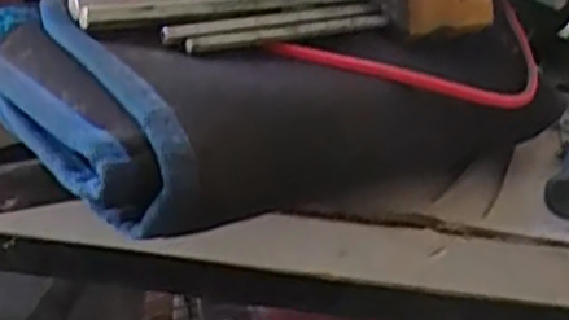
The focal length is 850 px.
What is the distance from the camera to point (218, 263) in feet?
1.095

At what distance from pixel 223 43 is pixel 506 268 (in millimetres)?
137

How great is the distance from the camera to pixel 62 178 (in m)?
0.261

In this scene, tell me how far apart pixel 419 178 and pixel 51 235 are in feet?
0.482

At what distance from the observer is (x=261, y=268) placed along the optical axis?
0.332 meters

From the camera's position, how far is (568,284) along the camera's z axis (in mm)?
326

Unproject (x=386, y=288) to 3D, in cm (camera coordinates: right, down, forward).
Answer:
(4.0, 5.1, 33.9)

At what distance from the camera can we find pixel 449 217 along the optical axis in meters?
0.329

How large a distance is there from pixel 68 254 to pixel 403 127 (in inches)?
5.83

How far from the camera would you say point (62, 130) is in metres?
0.255

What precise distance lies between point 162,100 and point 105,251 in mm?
109

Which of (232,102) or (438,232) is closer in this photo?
(232,102)

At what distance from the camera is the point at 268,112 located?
0.280 meters

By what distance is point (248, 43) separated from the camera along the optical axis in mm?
315

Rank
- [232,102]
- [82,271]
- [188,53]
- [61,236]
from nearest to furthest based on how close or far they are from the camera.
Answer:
[232,102] → [188,53] → [61,236] → [82,271]

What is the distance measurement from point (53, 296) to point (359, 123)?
0.257 m

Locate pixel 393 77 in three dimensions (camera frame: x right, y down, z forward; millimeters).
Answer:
(39, -30, 305)

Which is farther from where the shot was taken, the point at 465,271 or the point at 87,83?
the point at 465,271

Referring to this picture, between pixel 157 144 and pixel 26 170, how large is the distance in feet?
0.233

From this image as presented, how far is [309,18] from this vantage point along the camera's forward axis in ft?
1.086

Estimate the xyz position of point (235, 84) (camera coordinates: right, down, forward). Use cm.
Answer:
(-1.6, -2.5, 28.0)

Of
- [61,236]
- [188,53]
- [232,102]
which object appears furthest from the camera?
[61,236]
